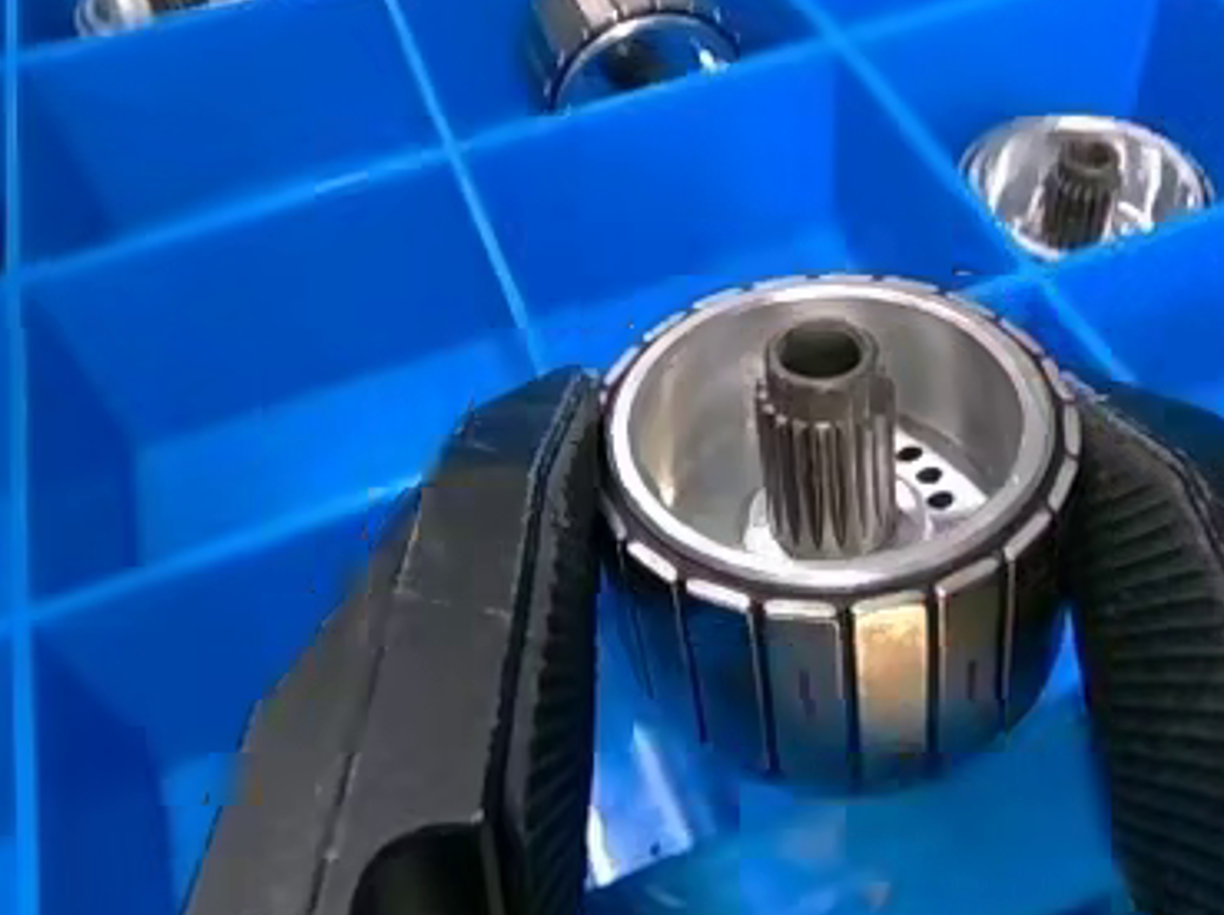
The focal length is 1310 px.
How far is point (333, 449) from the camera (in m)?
0.172
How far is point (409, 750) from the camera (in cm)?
6.1
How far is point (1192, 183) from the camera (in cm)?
17.2
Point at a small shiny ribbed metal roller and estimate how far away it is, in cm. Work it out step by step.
Pixel: (837, 449)
Opposite edges: (840, 276), (840, 787)
Size in the image = 787 - 276 = 511 px
True size ≈ 3.6 cm
Depth = focal length × true size / size in the image = 1310 × 3.6 / 511 = 9.2 cm
